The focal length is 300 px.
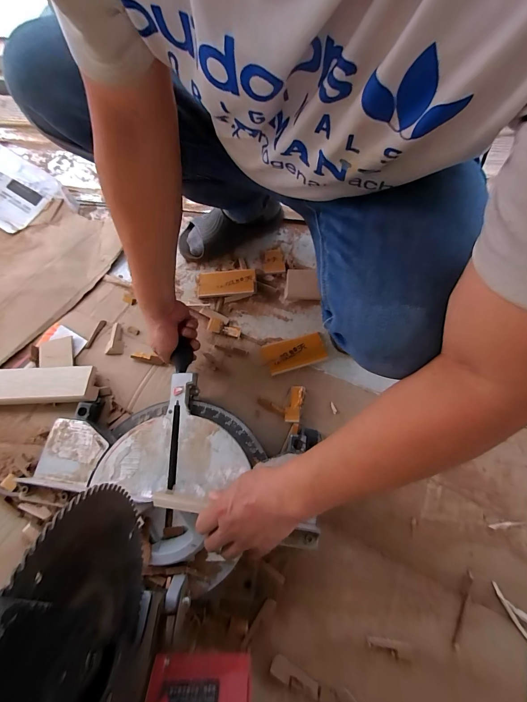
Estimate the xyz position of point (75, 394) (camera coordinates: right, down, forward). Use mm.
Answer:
(-364, 84, 588)

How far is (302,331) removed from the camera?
0.67 m

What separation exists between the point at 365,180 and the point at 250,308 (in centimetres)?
43.4

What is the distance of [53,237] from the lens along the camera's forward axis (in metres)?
0.76

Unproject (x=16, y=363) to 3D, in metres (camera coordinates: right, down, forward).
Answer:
(-0.524, 0.026, 0.643)

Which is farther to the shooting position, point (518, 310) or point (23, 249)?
point (23, 249)

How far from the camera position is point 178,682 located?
324mm

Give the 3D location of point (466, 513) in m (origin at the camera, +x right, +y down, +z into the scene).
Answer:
(0.354, 0.283, 0.531)

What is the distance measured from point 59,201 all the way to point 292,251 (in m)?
0.63

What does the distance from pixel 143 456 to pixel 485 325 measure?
1.594 ft

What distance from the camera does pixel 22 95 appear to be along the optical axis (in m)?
0.38

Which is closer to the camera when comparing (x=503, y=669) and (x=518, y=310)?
(x=518, y=310)

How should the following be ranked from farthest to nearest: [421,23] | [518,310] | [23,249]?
[23,249], [518,310], [421,23]

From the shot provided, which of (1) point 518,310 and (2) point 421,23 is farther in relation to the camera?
(1) point 518,310

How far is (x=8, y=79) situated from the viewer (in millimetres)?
371

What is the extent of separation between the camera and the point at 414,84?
17.3 cm

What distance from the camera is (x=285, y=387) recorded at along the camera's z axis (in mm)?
617

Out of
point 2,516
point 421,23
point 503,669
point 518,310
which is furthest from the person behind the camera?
point 2,516

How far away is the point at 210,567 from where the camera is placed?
43.7 centimetres

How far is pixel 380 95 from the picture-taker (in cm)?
18.4

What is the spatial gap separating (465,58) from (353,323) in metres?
0.17

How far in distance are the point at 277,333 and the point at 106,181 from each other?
1.336 ft

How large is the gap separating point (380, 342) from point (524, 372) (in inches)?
3.77
